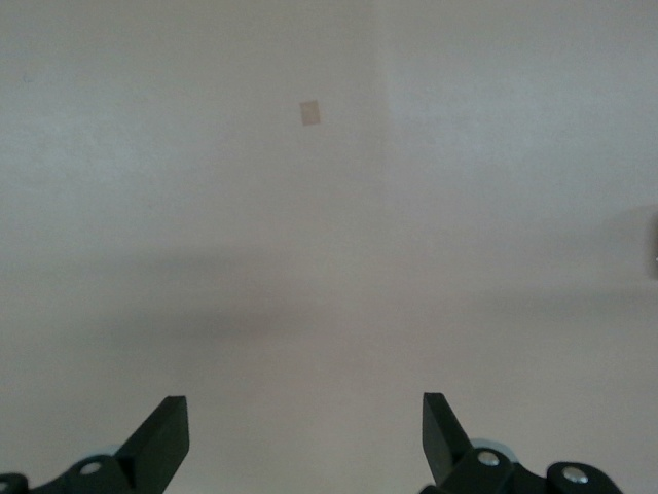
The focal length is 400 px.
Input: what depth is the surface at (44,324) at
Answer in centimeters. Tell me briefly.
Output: The camera is 56.9 cm from the surface at (44,324).
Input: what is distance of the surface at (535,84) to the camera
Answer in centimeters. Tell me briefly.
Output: The depth is 50.7 cm.
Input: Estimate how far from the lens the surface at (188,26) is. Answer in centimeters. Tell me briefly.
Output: 50.1 cm.
